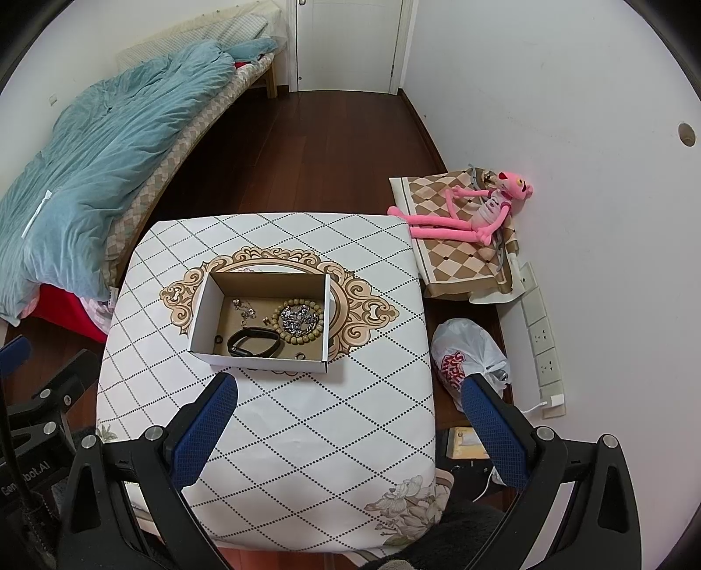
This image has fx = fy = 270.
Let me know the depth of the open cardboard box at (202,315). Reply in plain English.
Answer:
The open cardboard box at (202,315) sits 33.8 centimetres from the camera.
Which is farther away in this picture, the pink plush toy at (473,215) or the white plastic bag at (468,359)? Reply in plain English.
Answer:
In this photo, of the pink plush toy at (473,215) and the white plastic bag at (468,359), the more distant one is the pink plush toy.
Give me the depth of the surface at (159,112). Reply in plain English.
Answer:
The surface at (159,112) has a depth from the camera of 56.0 centimetres.
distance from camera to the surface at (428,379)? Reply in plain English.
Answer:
In this image, the depth of the surface at (428,379) is roughly 37.5 centimetres.
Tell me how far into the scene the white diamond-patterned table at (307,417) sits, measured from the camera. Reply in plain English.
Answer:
From the viewpoint of this photo, the white diamond-patterned table at (307,417) is 34.2 centimetres away.
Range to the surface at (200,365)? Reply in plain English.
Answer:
The surface at (200,365) is at a depth of 36.1 centimetres.
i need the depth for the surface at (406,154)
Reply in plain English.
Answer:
From the viewpoint of this photo, the surface at (406,154) is 139.9 centimetres away.
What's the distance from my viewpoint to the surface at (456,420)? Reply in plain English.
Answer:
The surface at (456,420) lies at roughly 74.8 centimetres from the camera.
